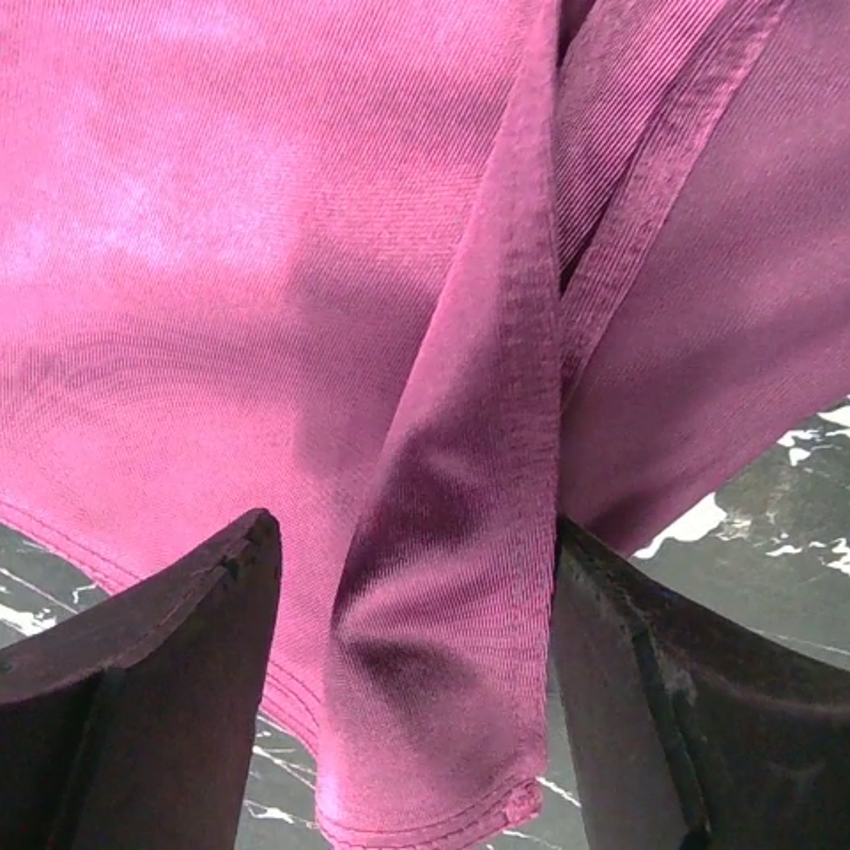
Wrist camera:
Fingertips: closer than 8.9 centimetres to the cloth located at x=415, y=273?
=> yep
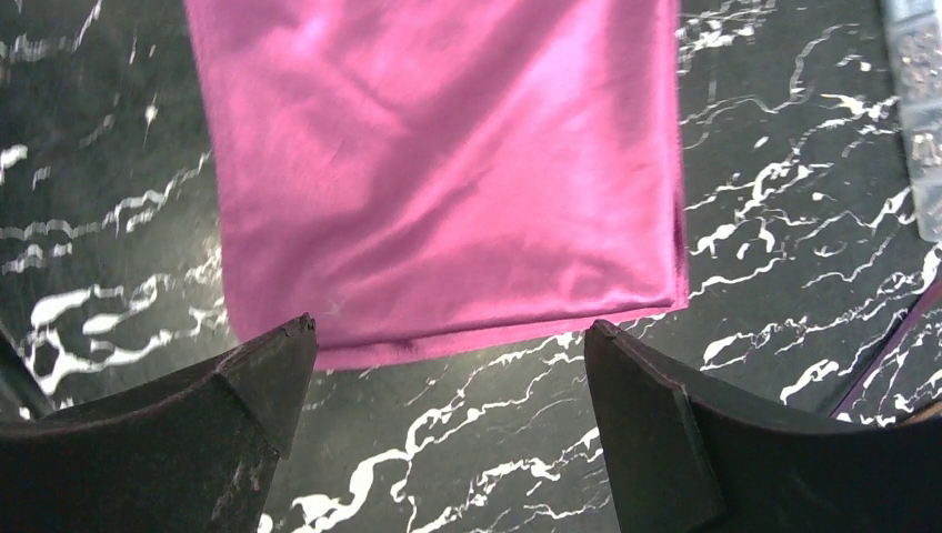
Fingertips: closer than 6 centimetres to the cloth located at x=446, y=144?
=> nope
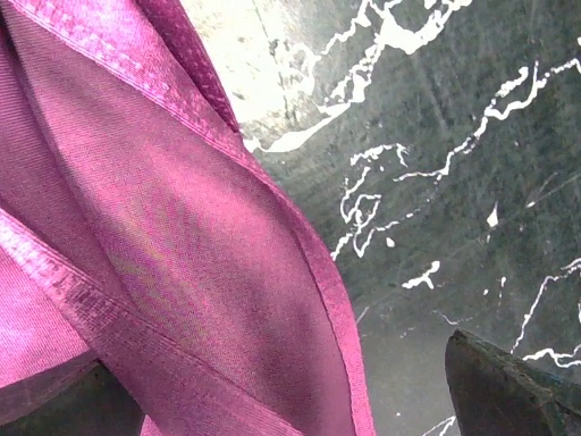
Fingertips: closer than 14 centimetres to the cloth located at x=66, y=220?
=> yep
